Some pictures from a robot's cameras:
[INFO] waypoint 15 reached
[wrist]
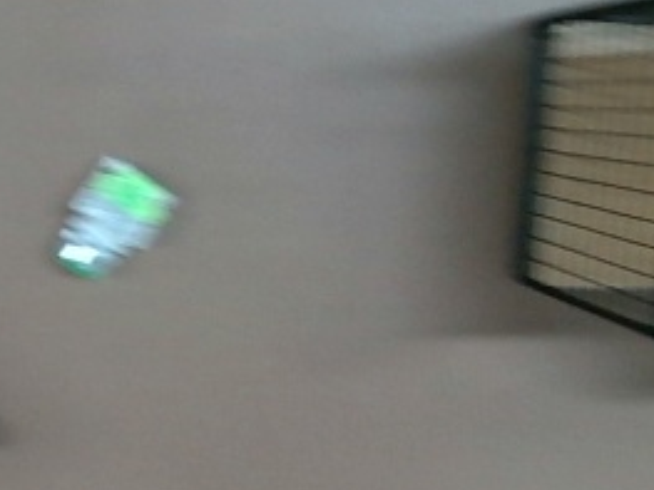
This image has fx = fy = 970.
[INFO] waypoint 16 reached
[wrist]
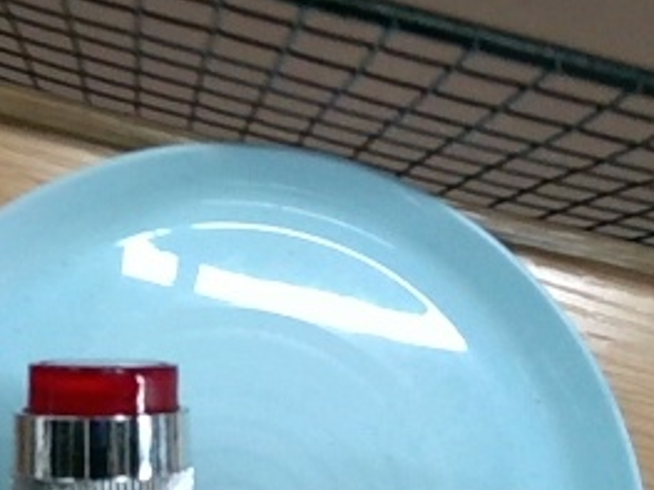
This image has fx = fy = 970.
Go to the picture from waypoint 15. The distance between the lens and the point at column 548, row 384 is 0.626 meters.
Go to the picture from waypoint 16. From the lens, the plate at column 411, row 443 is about 0.234 meters away.
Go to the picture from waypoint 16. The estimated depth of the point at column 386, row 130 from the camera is 0.215 meters.
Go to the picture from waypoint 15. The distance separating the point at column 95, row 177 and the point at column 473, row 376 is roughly 0.261 meters.
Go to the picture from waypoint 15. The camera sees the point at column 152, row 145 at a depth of 0.542 meters.
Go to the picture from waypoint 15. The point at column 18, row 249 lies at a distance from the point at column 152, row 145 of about 0.097 meters.
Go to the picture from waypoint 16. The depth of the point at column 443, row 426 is 0.236 meters.
